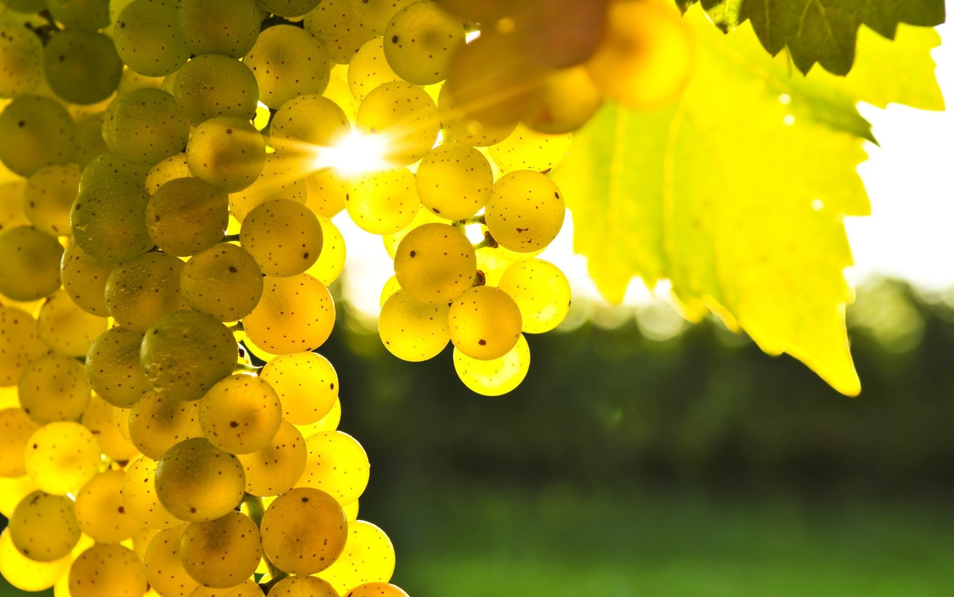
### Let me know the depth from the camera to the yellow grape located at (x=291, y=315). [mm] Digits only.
211

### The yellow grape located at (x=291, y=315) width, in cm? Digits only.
1.3

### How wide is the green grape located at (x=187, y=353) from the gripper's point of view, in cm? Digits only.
1.5

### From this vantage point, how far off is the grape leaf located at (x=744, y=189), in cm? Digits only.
24.7

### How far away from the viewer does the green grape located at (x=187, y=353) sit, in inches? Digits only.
7.8

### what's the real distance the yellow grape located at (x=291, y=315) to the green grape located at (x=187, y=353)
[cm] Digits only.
2.0

